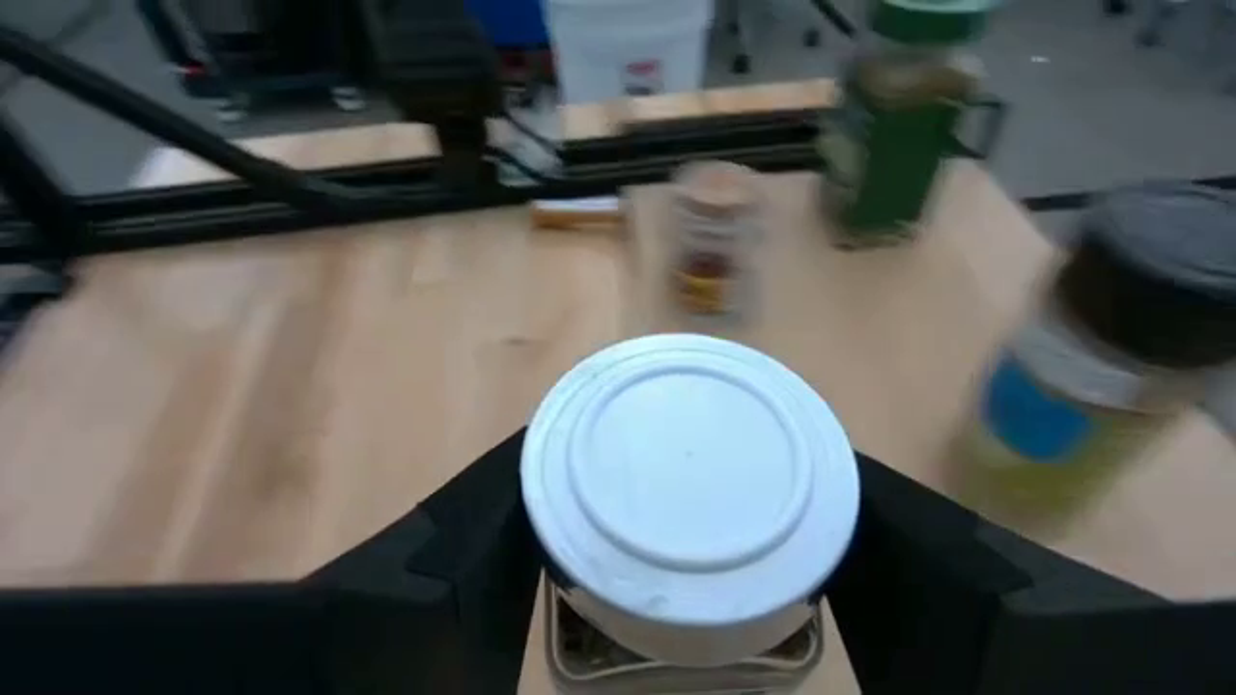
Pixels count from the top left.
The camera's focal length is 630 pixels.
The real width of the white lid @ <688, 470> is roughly 4.3 centimeters.
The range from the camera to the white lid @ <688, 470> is 8.1 centimeters.
